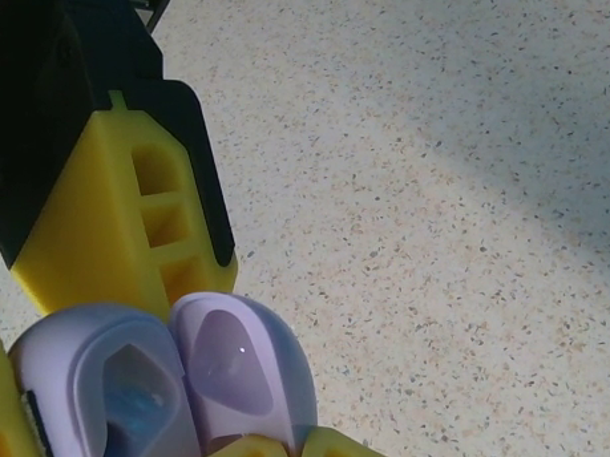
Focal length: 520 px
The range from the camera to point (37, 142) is 11.0 cm.
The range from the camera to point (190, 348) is 8.9 cm.
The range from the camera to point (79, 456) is 7.0 cm.
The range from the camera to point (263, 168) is 38.5 cm.
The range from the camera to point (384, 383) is 27.9 cm.
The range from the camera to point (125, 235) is 9.6 cm.
